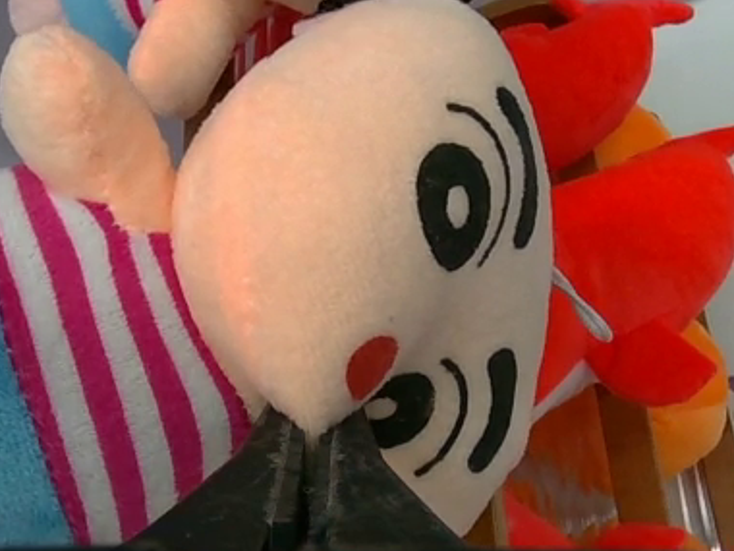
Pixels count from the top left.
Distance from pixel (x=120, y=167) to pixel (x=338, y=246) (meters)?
Estimated: 0.042 m.
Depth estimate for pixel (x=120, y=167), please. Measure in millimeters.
Around 131 mm.
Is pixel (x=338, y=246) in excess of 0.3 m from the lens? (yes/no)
No.
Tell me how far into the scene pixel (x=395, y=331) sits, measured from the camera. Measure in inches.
Estimated at 5.1 in.
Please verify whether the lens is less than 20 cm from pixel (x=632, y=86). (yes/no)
No.
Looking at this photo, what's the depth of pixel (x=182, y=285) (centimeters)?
It's 12.8 cm away.
